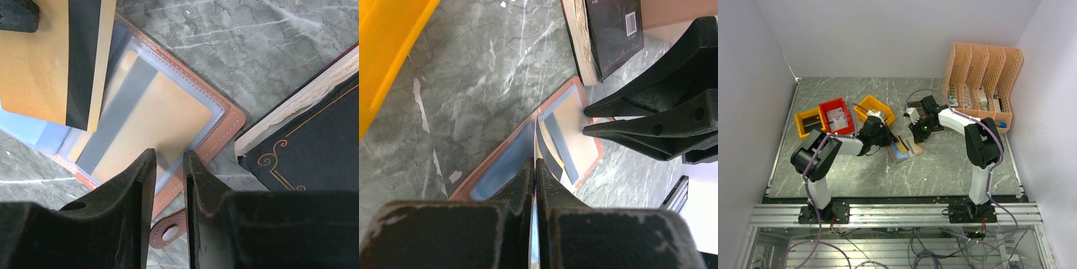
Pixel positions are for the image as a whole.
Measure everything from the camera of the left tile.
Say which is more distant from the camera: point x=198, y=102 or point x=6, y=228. Point x=198, y=102
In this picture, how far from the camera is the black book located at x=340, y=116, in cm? 11.2 centimeters
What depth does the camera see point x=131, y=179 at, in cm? 10.0 centimeters
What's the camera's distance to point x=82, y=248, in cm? 4.8 centimeters
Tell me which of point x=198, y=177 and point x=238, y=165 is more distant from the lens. Point x=238, y=165
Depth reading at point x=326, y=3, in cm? 11.3 centimeters
